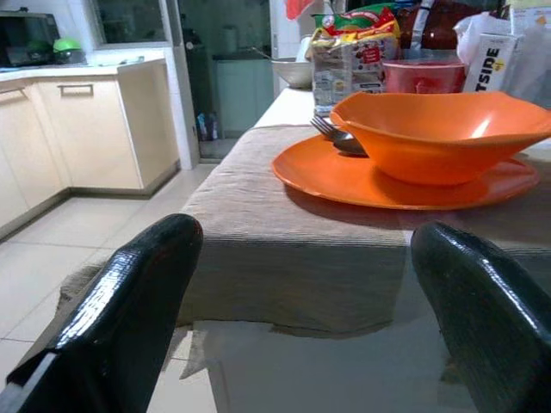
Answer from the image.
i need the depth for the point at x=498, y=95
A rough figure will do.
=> 0.35 m
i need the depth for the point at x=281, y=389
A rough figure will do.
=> 0.35 m
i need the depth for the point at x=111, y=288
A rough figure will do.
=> 0.06 m
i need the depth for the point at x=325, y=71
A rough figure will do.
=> 0.59 m
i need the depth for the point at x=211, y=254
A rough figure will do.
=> 0.25 m
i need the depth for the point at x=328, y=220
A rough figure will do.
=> 0.26 m
